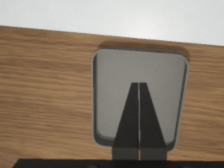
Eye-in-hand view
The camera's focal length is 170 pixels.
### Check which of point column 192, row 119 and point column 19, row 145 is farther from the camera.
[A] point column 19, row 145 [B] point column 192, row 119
[A] point column 19, row 145

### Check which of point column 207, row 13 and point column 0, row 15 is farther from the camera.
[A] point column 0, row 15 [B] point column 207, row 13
[A] point column 0, row 15

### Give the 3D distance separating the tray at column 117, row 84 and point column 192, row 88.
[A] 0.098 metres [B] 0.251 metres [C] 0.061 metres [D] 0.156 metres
[D] 0.156 metres

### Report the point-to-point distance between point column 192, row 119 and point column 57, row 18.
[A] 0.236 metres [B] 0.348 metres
[B] 0.348 metres

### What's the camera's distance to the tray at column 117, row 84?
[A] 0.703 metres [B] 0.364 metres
[B] 0.364 metres

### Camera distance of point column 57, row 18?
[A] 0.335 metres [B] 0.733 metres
[A] 0.335 metres

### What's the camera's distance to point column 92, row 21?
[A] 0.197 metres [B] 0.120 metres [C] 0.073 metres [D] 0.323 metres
[D] 0.323 metres

